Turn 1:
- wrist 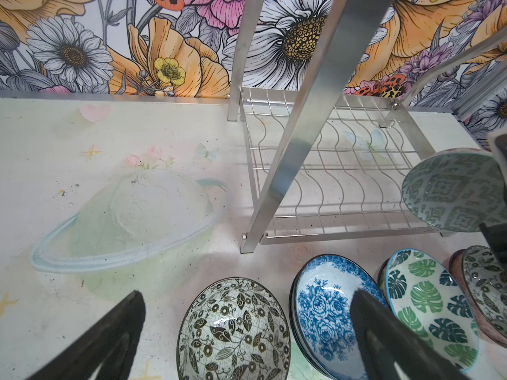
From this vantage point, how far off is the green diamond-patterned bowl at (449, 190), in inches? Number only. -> 12.4
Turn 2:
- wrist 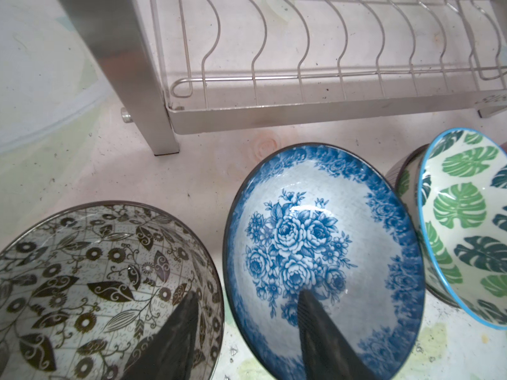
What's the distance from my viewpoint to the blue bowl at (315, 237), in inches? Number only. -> 6.5
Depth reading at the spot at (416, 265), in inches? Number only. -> 5.1
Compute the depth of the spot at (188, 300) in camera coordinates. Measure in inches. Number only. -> 3.4
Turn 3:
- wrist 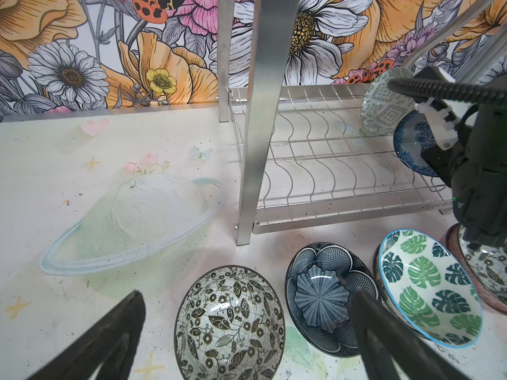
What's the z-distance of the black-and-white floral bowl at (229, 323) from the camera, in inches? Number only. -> 11.0
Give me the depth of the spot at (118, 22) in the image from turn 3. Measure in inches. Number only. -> 14.2
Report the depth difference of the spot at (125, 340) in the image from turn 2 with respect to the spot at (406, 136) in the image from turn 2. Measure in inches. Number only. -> -3.7
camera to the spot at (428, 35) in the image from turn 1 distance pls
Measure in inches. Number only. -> 18.3
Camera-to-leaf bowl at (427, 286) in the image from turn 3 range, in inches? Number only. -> 11.9
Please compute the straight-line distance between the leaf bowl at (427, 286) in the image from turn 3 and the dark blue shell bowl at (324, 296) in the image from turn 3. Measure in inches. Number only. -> 5.6
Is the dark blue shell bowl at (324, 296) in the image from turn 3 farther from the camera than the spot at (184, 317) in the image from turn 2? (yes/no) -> yes
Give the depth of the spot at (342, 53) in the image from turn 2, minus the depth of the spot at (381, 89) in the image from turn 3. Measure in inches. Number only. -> -8.7
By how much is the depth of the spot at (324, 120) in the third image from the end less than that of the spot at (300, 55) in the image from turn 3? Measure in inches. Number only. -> 13.9
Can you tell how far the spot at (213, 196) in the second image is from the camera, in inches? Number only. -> 7.2
